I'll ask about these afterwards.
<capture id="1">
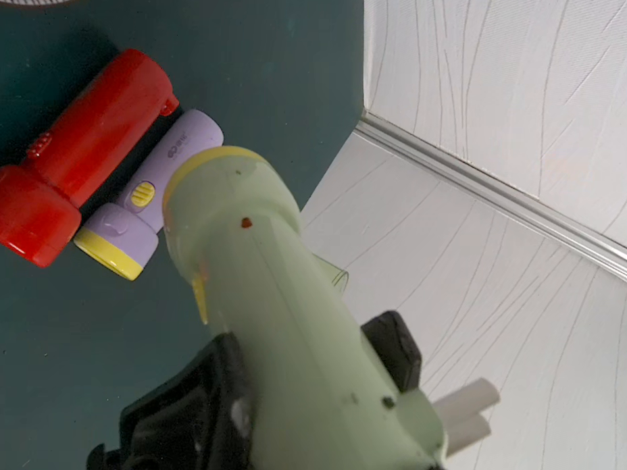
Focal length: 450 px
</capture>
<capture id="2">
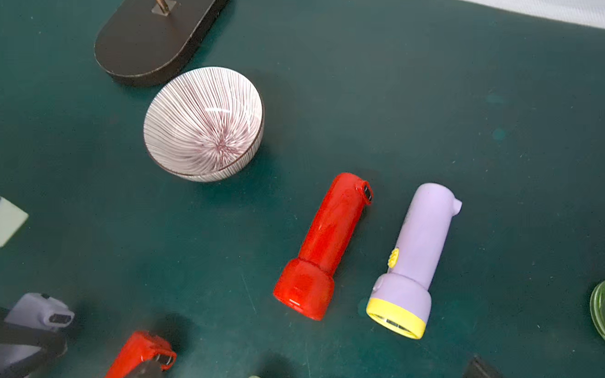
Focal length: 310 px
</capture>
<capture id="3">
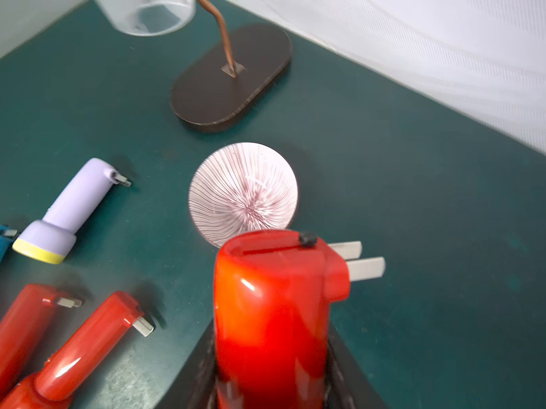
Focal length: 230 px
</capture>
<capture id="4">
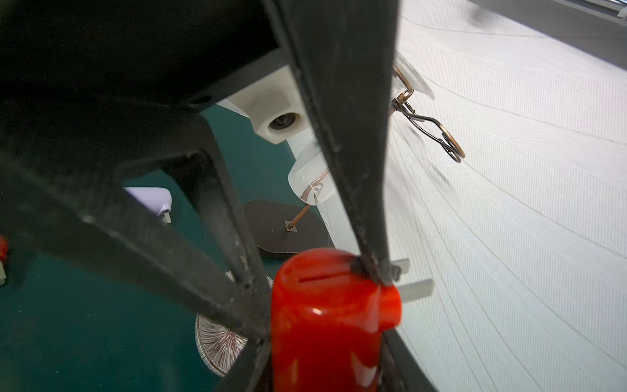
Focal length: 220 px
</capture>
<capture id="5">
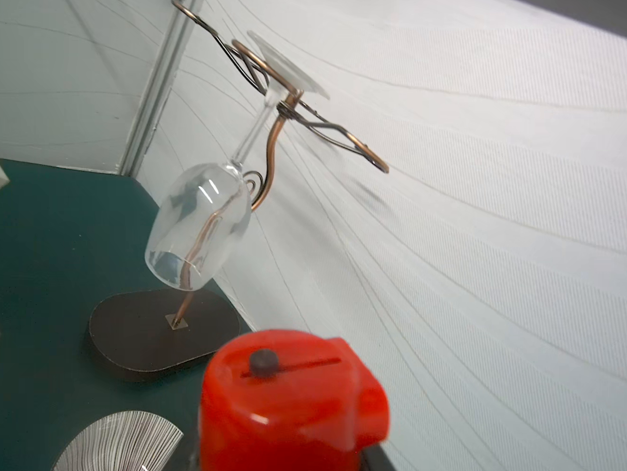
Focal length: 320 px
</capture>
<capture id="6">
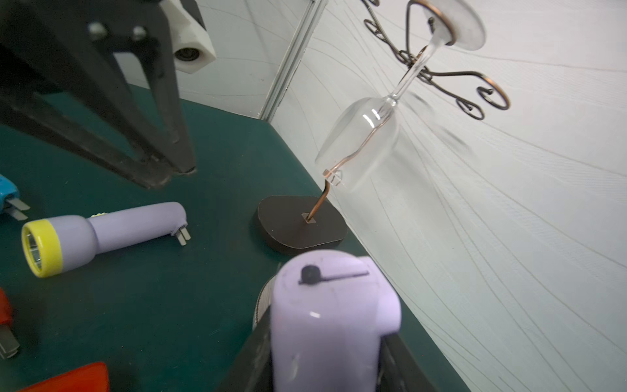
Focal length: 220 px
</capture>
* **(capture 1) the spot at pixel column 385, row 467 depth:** 82 millimetres.
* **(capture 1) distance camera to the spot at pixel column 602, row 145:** 521 millimetres.
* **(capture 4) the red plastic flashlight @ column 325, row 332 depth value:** 63 millimetres.
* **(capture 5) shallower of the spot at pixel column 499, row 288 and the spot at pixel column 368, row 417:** The spot at pixel column 368, row 417.
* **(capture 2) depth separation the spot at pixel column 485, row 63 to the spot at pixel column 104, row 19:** 78 millimetres.
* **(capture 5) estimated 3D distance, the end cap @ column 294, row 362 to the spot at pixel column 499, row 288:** 380 millimetres.
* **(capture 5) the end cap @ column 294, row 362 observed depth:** 76 millimetres.
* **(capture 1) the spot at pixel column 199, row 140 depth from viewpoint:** 332 millimetres.
